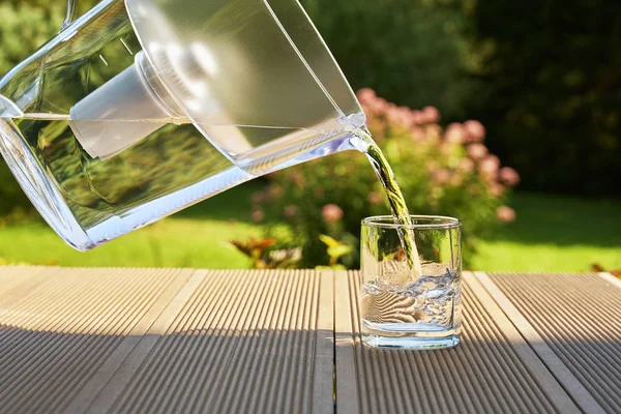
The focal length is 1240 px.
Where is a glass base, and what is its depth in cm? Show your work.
Pixel: (413, 341)
Edge pixels: (362, 341), (459, 339)
Apparent size = √((459 − 362)² + (341 − 339)²) = 97 px
Real size ≈ 7.0 cm
Distance from the camera = focal length × real size / apparent size = 1240 × 7.0 / 97 = 89.5 cm
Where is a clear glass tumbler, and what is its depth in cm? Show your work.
Pixel: (407, 289)
Edge pixels: (410, 348), (411, 215)
Apparent size = √((411 − 410)² + (348 − 215)²) = 133 px
Real size ≈ 9.7 cm
Distance from the camera = focal length × real size / apparent size = 1240 × 9.7 / 133 = 90.4 cm
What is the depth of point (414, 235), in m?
0.90
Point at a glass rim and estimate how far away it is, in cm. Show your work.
Pixel: (414, 226)
Edge pixels: (361, 222), (461, 223)
Apparent size = √((461 − 361)² + (223 − 222)²) = 100 px
Real size ≈ 7.5 cm
Distance from the camera = focal length × real size / apparent size = 1240 × 7.5 / 100 = 93.0 cm
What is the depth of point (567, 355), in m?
0.90
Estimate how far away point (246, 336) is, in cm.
93.2
